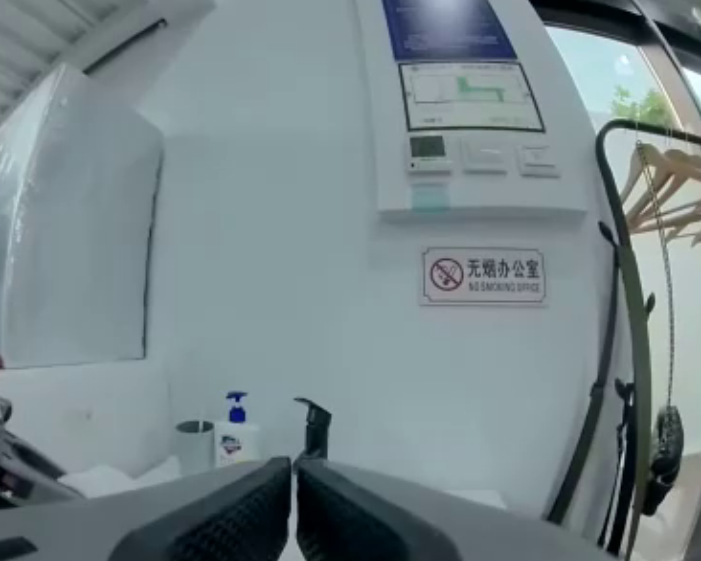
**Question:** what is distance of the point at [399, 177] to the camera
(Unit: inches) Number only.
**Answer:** 22.9

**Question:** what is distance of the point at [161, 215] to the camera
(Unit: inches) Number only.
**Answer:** 27.4

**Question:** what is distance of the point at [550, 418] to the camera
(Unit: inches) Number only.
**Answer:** 19.7

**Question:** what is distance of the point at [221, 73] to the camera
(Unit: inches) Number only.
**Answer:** 30.1

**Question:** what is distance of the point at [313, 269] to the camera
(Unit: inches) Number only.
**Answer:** 24.2

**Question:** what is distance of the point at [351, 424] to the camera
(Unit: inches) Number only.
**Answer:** 21.6

